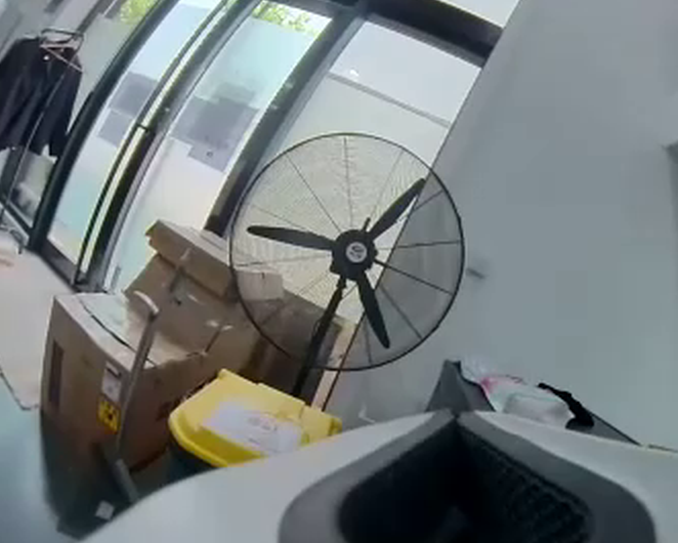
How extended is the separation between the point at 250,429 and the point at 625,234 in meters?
1.765

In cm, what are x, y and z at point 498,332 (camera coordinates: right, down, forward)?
(69.4, 28.7, 123.3)

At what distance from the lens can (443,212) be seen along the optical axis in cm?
104.7

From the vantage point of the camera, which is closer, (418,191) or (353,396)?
(418,191)

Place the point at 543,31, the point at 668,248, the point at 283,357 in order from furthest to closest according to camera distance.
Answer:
the point at 283,357
the point at 543,31
the point at 668,248

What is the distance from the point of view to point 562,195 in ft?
3.869

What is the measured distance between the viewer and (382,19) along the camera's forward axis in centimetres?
179.1

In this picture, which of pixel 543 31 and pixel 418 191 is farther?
pixel 543 31

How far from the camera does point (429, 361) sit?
1.295 meters

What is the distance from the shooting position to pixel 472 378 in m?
0.803

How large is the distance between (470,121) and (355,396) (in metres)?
1.399

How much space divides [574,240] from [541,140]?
0.541 metres

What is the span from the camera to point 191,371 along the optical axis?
1.187 m

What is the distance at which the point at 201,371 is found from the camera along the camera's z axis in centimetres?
126.2

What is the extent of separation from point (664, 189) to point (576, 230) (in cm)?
69.5

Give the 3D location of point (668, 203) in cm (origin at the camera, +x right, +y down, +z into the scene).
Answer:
(175.0, -38.7, 102.0)

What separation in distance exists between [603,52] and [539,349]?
6.006 feet

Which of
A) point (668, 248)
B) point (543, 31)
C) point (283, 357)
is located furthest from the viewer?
point (283, 357)

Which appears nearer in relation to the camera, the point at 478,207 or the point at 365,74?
the point at 478,207

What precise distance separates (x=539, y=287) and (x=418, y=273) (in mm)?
634

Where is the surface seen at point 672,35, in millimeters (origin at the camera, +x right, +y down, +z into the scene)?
(2185, -1788, 986)

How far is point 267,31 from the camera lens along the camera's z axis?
1.978 meters

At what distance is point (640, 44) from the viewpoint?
1.060 metres
